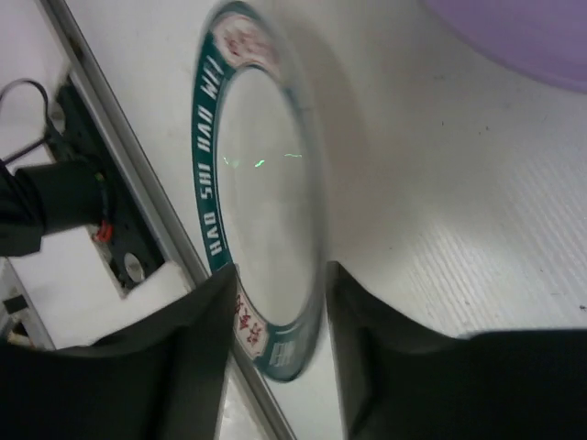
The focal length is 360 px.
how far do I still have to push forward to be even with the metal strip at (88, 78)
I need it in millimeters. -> approximately 220 mm
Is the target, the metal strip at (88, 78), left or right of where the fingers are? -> left
